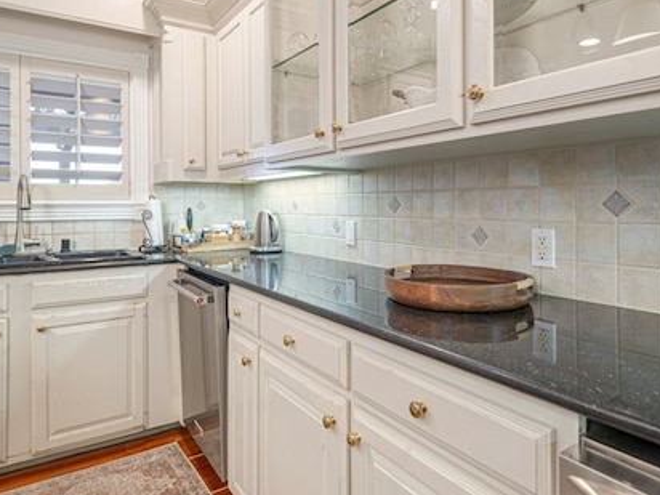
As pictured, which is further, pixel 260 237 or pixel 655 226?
pixel 260 237

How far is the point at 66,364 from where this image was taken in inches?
84.9

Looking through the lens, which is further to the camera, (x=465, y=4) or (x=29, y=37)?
(x=29, y=37)

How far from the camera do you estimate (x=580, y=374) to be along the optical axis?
28.9 inches

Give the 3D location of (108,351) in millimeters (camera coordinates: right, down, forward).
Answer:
(-1091, 506, 2249)

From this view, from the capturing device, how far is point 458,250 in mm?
1502

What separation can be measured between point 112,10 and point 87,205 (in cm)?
112

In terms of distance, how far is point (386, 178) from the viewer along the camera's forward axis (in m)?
1.80

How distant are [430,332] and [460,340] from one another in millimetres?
73

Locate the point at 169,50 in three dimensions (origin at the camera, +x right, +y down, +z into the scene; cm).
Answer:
(-91, -112, 249)

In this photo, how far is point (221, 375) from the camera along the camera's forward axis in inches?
70.9

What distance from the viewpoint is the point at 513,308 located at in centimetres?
114

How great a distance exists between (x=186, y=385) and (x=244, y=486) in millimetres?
741

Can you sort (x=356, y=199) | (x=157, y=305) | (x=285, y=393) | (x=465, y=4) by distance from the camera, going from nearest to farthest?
(x=465, y=4) → (x=285, y=393) → (x=356, y=199) → (x=157, y=305)

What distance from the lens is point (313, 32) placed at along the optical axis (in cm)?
161

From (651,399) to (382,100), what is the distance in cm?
101

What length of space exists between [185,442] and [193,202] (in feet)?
4.56

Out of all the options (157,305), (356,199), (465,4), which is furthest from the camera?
(157,305)

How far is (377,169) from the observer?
1.85 m

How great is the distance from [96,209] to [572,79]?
2.59 meters

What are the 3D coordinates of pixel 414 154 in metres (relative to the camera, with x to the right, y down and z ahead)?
(0.26, -0.29, 1.38)

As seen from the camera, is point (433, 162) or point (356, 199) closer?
point (433, 162)

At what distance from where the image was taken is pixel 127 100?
8.94ft
